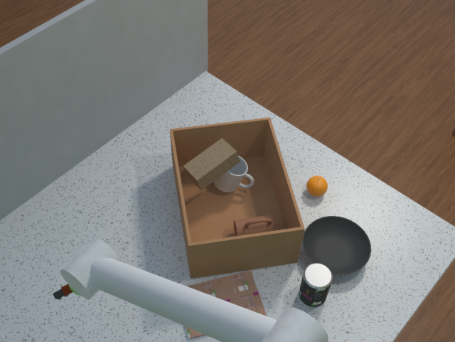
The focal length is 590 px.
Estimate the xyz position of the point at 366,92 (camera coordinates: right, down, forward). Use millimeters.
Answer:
(769, -431, 3241)

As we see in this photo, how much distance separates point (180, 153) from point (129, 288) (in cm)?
87.8

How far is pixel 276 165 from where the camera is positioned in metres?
1.695

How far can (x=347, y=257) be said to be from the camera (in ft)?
5.374

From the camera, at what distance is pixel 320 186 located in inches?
68.14

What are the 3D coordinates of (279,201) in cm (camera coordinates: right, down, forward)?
(15.2, 8.9, 172.8)

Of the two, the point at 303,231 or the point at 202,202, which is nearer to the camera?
the point at 303,231

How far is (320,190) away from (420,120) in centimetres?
161.2

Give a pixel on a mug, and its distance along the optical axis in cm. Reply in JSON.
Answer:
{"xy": [234, 181], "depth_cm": 170.8}

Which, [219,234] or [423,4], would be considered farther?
[423,4]

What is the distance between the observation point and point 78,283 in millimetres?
996

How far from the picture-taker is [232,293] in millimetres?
1556

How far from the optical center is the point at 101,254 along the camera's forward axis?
101.5cm

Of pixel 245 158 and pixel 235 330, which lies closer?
pixel 235 330

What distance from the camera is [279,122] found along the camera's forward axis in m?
1.964

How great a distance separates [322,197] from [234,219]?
0.281 meters

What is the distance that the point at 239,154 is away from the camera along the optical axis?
6.028 ft

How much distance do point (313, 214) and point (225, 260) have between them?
33.6cm
